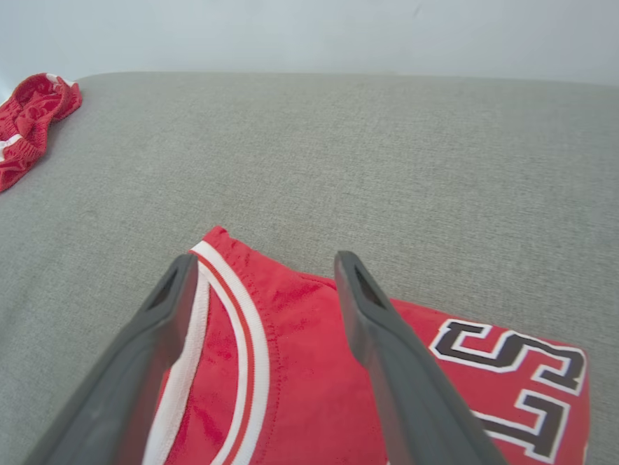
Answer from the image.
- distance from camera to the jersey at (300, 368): 16.4 centimetres.
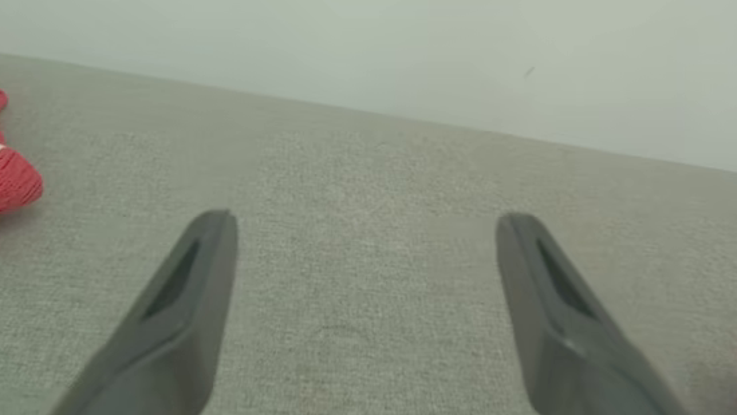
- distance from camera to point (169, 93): 42.1 centimetres.
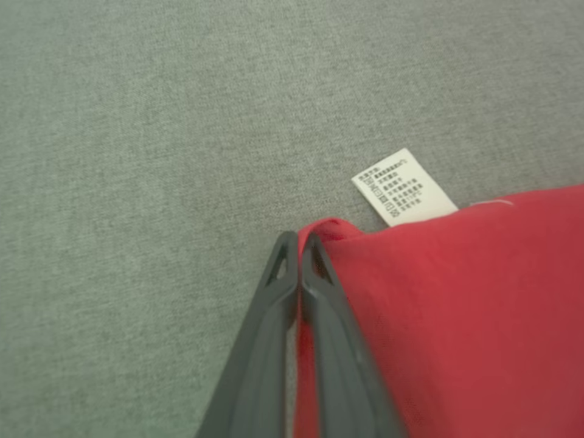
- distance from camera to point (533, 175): 12.0 centimetres.
